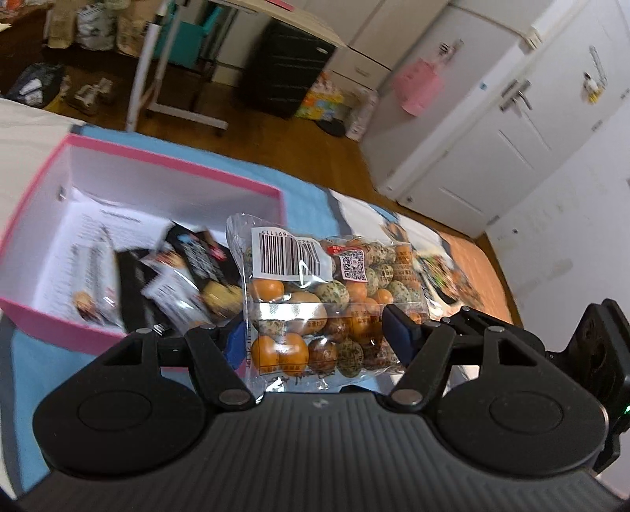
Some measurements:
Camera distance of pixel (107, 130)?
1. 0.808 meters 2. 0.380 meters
2. 0.380 meters
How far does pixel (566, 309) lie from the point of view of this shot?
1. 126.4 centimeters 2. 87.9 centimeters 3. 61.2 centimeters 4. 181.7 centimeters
1. 126.4 centimeters
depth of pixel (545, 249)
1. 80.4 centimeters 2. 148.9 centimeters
2. 148.9 centimeters
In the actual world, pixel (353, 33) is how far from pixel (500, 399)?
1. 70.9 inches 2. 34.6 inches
1. 70.9 inches
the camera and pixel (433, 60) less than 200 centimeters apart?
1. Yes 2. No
1. Yes
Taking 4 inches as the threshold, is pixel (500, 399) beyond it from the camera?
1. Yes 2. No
2. No
